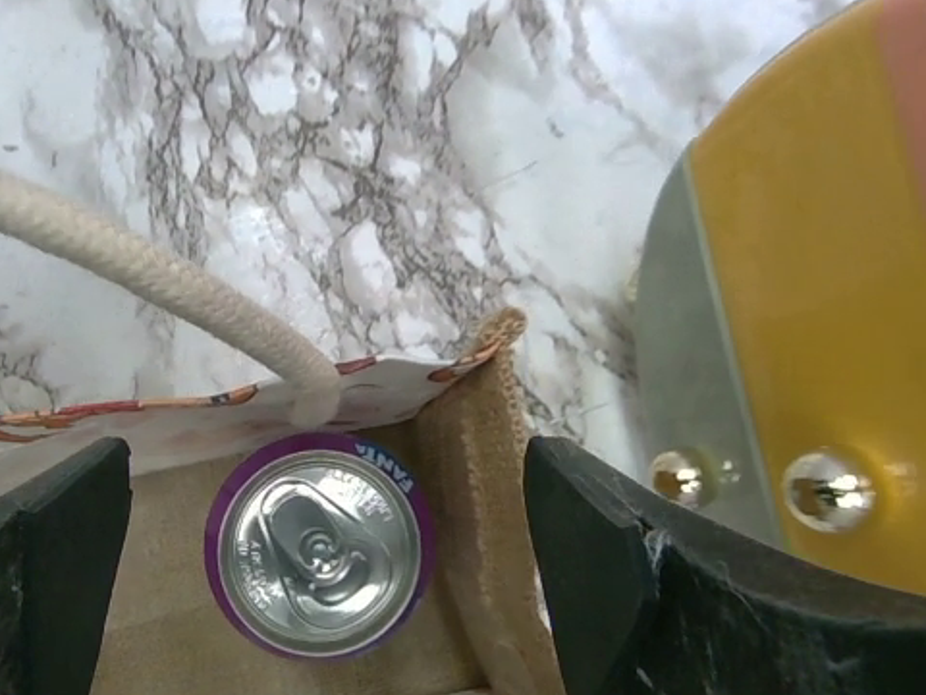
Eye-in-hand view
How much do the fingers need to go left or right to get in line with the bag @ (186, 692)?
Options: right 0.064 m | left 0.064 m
left 0.064 m
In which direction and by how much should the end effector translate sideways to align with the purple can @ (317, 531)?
left 0.005 m
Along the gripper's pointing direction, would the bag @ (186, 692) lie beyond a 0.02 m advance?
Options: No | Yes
No
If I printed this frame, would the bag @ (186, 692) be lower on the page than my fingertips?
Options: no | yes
yes
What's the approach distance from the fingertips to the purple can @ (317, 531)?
0.012 m
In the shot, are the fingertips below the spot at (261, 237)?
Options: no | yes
yes
